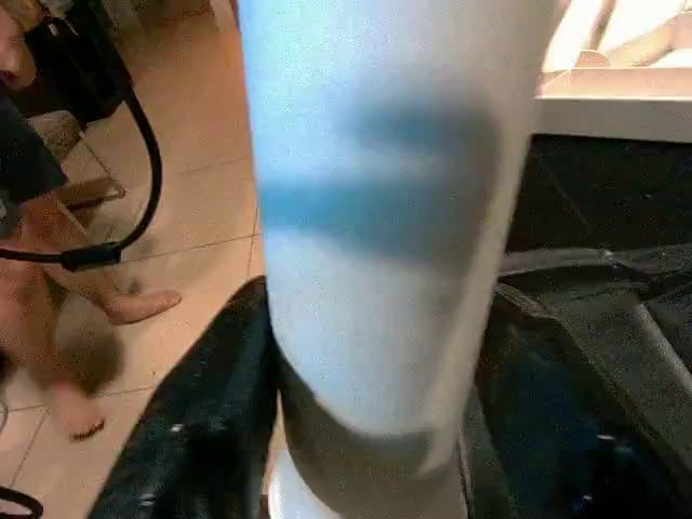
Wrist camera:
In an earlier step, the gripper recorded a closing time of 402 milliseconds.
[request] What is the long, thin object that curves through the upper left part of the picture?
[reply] A black cable or hose
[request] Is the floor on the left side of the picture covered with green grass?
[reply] No, the floor is covered with light-coloured tiles.
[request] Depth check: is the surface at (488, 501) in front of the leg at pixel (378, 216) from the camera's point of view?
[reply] no
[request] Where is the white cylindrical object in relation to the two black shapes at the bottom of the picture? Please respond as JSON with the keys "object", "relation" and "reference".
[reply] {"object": "white cylindrical object", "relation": "between", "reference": "two black shapes at the bottom"}
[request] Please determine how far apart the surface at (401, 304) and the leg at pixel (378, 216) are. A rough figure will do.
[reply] 15 mm
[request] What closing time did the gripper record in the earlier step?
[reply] The gripper recorded a closing time of 402 milliseconds.
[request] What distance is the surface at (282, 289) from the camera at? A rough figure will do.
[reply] 72 mm
